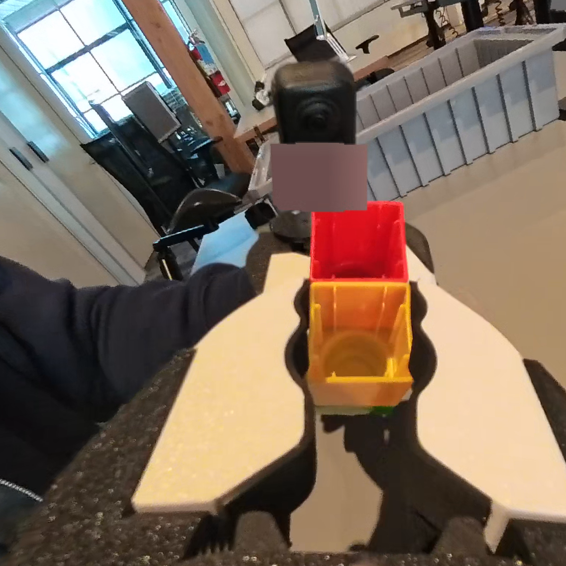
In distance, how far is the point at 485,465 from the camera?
6.2 centimetres

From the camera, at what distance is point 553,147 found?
42.4 cm

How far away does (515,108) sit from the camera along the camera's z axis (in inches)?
18.40

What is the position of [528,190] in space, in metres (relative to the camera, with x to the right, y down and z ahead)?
(0.258, -0.096, 0.383)

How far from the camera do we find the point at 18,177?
3088 millimetres

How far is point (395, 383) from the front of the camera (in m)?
0.11

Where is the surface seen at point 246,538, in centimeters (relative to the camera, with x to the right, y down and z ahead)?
(-0.5, 3.7, 5.8)

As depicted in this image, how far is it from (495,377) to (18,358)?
15.02 inches

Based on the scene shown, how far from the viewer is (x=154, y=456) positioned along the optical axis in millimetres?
73

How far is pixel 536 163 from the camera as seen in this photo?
0.42 m

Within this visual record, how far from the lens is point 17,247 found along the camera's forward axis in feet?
9.14

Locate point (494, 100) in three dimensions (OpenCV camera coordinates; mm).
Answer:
(262, -223, 465)

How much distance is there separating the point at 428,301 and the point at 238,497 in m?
0.07

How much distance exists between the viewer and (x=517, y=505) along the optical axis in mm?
56
